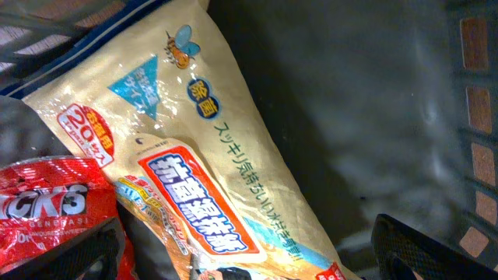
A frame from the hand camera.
How far does the hand have to reach forward to get level with the cream snack packet at (149, 110) in inches? Reply in plain English.
Around 2.3 inches to go.
Do I correct left or right to get aligned with the cream snack packet at (149, 110)? Reply in plain English.
Left, that's it.
Using the camera on the wrist, should the hand be nudged up or down to point right at the cream snack packet at (149, 110)? Reply in plain English.
Camera frame says up.
